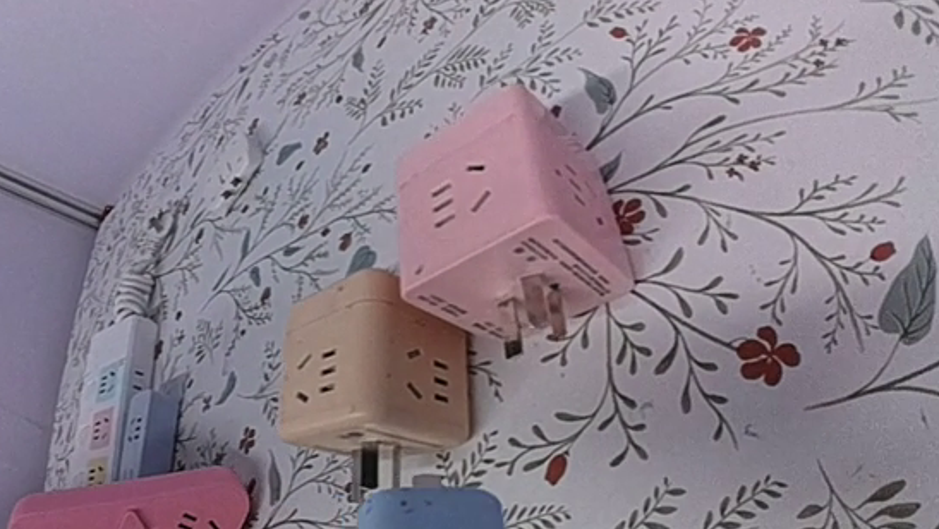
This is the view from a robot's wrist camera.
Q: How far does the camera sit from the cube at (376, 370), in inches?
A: approximately 7.6 inches
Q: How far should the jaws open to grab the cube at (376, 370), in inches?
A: approximately 2.7 inches
